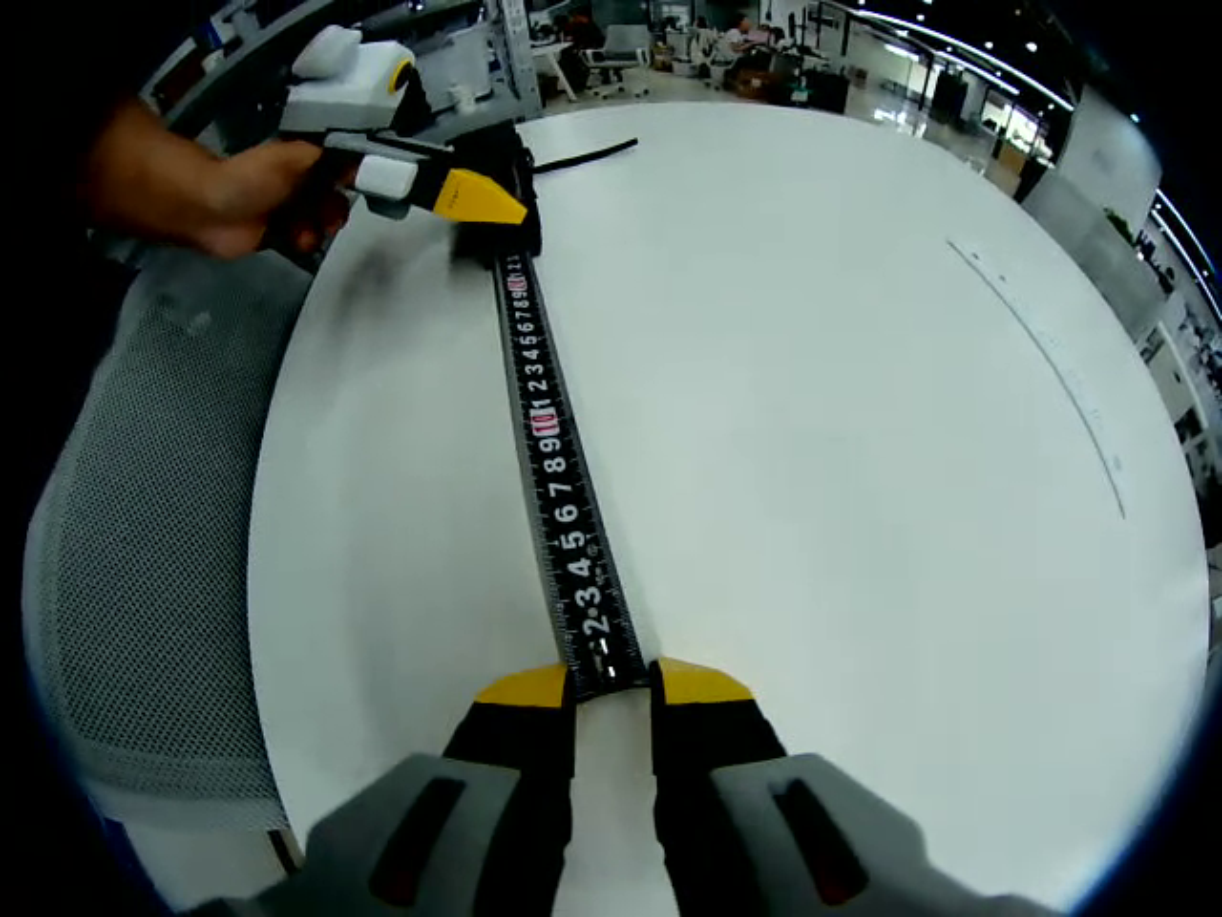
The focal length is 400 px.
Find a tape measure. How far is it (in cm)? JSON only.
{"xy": [592, 621], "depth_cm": 11.7}
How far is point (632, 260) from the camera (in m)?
0.22
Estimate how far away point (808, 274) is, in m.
0.21
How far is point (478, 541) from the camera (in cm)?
15.0
